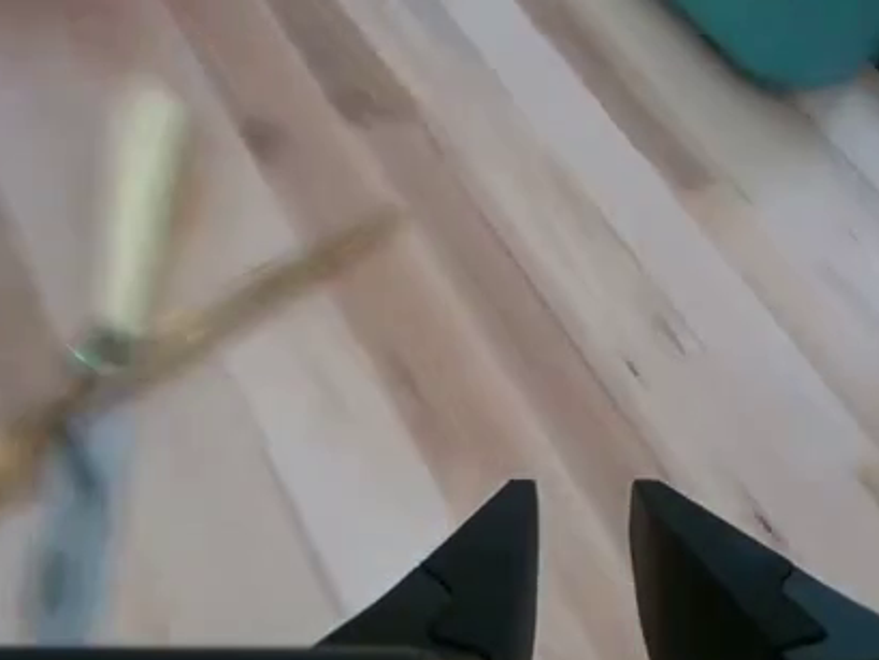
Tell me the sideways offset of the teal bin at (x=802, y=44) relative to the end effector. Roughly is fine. That's 14cm to the right.
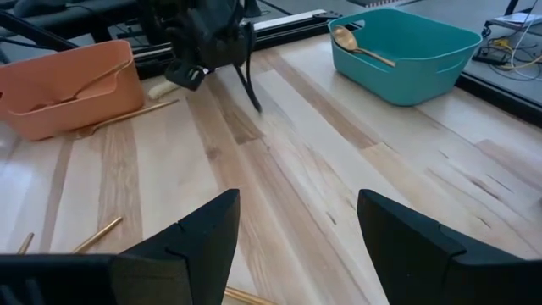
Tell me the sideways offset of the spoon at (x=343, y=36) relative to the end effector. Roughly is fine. That's 10cm to the right.
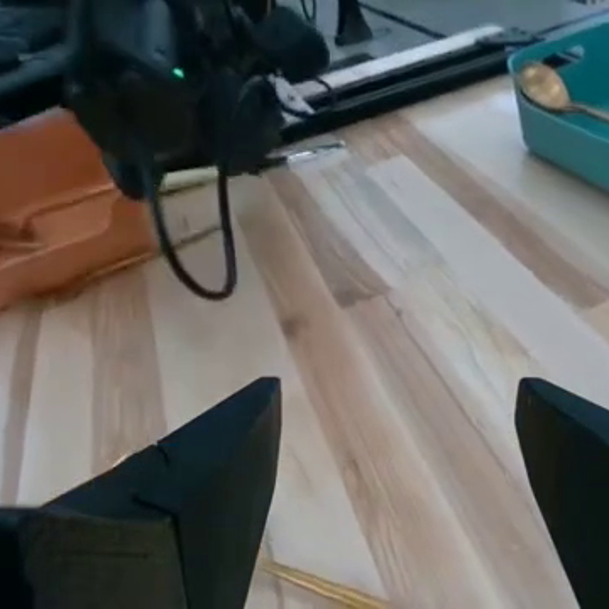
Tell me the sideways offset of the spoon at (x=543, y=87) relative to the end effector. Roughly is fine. That's 15cm to the right.
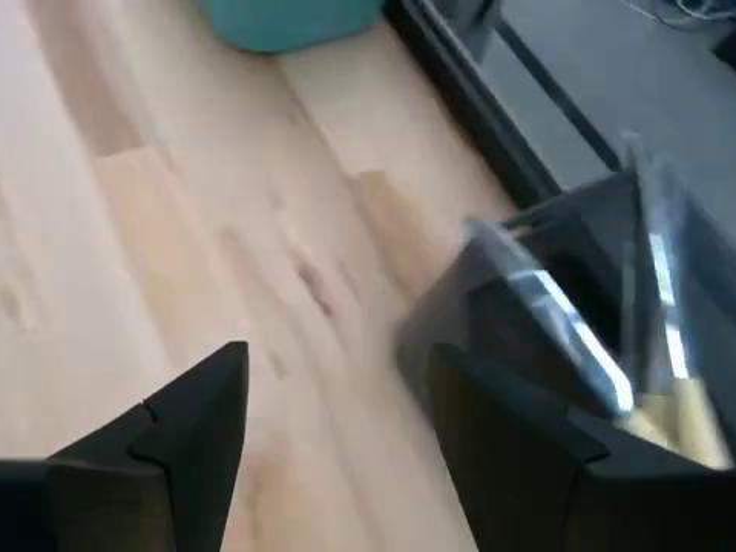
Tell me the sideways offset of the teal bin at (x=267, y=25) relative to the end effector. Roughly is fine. That's 3cm to the left.
